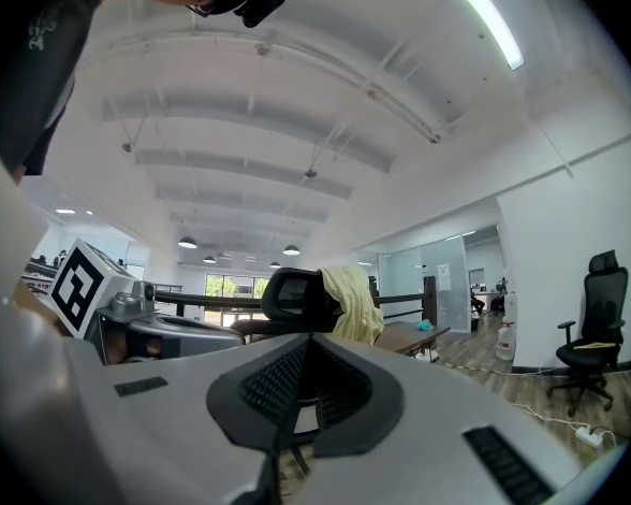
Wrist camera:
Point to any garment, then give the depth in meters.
(354,301), 0.3 m
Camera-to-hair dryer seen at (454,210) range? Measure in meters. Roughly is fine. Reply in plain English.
I can't find the hair dryer in this picture.
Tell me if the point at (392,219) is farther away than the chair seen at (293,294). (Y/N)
Y
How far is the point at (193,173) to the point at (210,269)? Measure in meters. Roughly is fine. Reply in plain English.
Estimated: 4.0 m.
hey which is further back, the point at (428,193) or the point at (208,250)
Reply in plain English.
The point at (208,250), by depth.
